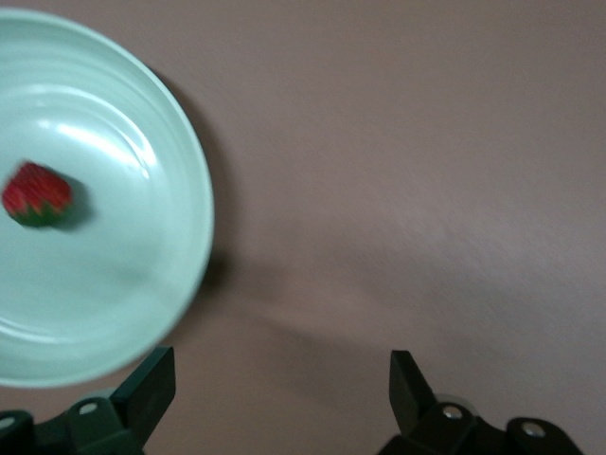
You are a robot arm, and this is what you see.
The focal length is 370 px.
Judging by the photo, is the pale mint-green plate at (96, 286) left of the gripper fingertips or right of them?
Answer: left
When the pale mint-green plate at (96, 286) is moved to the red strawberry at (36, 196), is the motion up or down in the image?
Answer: up
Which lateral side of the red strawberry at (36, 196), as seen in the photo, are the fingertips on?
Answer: right
